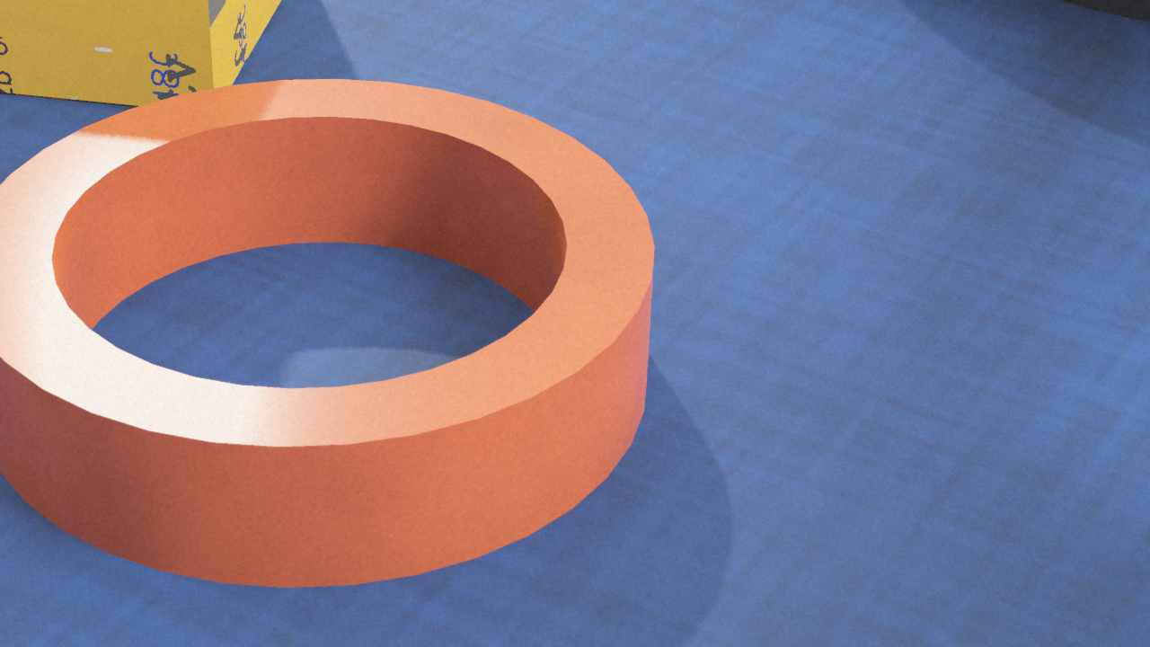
1. Say whether point 32,445 sits closer to the lens than point 1111,274 does. Reply YES or NO.
YES
2. How much more distant than point 85,622 is point 203,206? Use a full sentence.
Behind point 85,622, at a greater camera distance, sits point 203,206, by 6.9 centimetres.
3. What's the range from the camera to point 2,60? Use a full sentence.
In this image, the depth of point 2,60 is roughly 42.2 centimetres.
4. Does the camera see point 293,571 at a greater distance than point 507,252? Reply YES or NO.
NO
5. Distance of point 293,571 relative to point 1111,274? Use a full sentence.
The estimated distance from point 293,571 to point 1111,274 is 15.4 centimetres.
